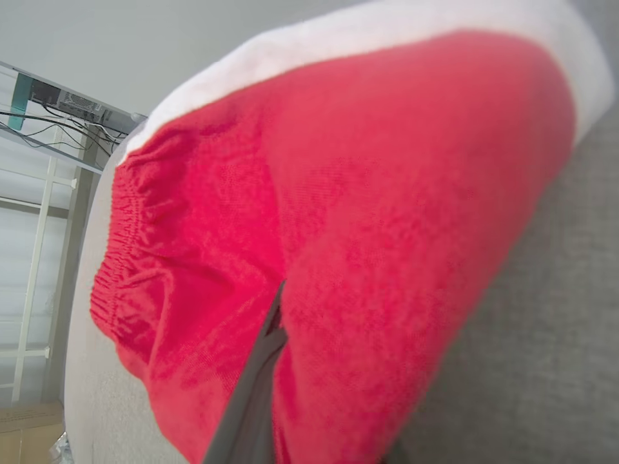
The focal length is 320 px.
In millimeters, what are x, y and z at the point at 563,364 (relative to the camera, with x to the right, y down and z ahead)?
(57, 30, 69)

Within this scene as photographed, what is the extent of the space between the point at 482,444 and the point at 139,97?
0.87m

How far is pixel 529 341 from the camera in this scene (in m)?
0.07

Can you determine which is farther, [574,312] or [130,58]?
[130,58]

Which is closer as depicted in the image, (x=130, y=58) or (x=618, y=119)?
(x=618, y=119)

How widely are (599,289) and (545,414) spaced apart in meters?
0.03

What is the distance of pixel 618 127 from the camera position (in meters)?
0.08

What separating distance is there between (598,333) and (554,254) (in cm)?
2.0

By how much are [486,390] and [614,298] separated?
35 millimetres

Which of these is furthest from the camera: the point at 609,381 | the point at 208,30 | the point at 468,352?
the point at 208,30

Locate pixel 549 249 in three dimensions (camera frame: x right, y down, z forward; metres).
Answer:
(0.059, 0.004, 0.078)

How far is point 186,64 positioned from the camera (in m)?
0.61

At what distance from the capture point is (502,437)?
72 millimetres

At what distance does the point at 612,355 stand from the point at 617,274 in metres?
0.02

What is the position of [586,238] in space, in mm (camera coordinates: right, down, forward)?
(64, 2, 74)

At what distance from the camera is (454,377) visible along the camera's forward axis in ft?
0.27

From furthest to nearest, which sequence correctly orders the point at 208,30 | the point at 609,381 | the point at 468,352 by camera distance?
the point at 208,30 > the point at 468,352 > the point at 609,381

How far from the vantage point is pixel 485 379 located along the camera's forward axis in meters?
0.08

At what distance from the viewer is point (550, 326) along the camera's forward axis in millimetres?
73

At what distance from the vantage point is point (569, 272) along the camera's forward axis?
2.91 inches

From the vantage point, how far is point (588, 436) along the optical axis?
6.2 centimetres

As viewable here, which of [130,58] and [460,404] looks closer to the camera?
[460,404]
